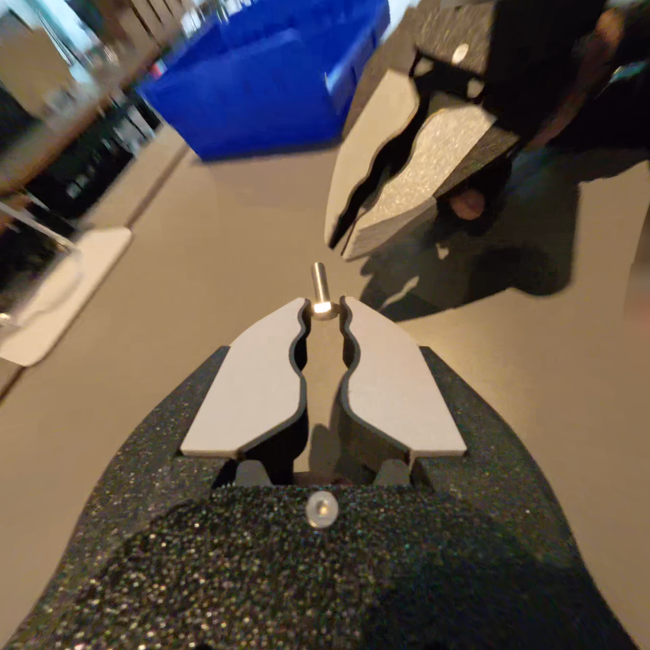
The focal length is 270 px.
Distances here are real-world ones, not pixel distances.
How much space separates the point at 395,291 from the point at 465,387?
0.134 metres

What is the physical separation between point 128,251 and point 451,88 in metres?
0.434

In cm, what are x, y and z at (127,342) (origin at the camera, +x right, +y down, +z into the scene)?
(-21.4, 1.8, 29.5)

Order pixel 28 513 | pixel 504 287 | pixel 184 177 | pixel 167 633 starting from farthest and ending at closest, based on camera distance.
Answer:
pixel 184 177
pixel 28 513
pixel 504 287
pixel 167 633

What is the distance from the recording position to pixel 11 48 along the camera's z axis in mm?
1199

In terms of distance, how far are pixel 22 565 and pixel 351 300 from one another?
319 mm

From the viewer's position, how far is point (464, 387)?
0.268 ft

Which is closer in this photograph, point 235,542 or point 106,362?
point 235,542

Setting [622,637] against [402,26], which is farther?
[402,26]

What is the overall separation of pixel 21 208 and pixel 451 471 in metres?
1.829

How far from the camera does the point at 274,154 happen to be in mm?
377

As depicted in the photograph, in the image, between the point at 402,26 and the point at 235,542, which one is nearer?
the point at 235,542

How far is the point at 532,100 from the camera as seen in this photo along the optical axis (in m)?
0.115

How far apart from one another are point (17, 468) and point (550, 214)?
50.5 cm

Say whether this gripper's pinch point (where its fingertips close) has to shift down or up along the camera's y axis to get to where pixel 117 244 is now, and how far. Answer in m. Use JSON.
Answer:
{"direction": "up", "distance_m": 0.112}

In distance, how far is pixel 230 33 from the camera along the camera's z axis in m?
0.456

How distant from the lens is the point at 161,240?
375 millimetres

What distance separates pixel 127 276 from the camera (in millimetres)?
362

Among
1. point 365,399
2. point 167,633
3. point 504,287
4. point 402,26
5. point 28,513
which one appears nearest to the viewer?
point 167,633

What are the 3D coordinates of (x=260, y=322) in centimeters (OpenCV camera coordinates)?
(-2.6, -0.1, 10.9)

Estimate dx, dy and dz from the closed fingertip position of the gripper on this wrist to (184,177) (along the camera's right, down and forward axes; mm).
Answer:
(-233, -235, 307)

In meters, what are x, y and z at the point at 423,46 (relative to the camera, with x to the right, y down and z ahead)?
(0.047, -0.134, 0.131)

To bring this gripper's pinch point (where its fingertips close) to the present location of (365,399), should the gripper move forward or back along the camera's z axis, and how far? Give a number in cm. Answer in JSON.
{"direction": "back", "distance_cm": 6.7}

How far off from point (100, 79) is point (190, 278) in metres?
2.245

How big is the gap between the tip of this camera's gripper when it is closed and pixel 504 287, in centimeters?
12.5

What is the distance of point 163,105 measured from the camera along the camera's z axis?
389 mm

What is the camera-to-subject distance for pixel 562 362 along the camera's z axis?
14.9 cm
